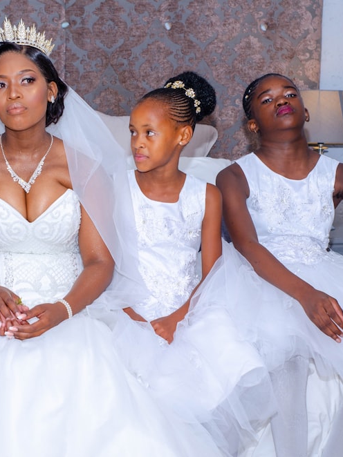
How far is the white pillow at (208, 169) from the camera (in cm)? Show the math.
Endpoints: (179, 159), (229, 165)
True size ≈ 23.8 cm
Size in the image = √((229 − 179)² + (165 − 159)²) = 50 px
Focal length ≈ 680 px
Distance from the camera = focal length × true size ÷ size in the image = 680 × 23.8 ÷ 50 = 323.7 cm
